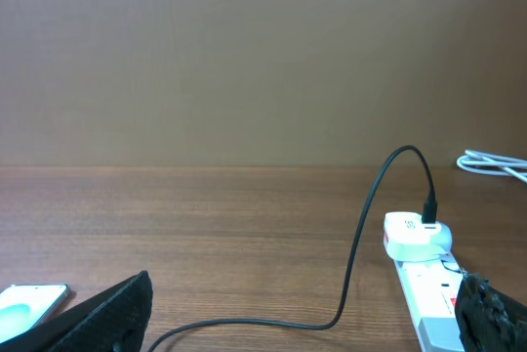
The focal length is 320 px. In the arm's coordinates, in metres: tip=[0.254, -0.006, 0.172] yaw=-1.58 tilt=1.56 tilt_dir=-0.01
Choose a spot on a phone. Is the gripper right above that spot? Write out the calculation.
Phone: at (26, 302)
Where the gripper would land: below the image
Offset right in the image: about -0.276 m
Offset up in the image: about 0.153 m
Image right, in the arm's axes = (cos(yaw), sin(yaw)) = (cos(-1.58), sin(-1.58)) = (-0.009, -1.000)
Image up, in the arm's axes = (-sin(yaw), cos(yaw)) = (1.000, -0.009)
Move = offset right * image right + offset up * image up = -0.276 * (-0.009, -1.000) + 0.153 * (1.000, -0.009) = (0.155, 0.275) m
New position = tip + move = (0.254, -0.006) + (0.155, 0.275) = (0.409, 0.269) m
Distance to move = sqrt(0.155^2 + 0.275^2) = 0.316 m
Lined up (within 0.02 m)? 0.316 >= 0.02, so no
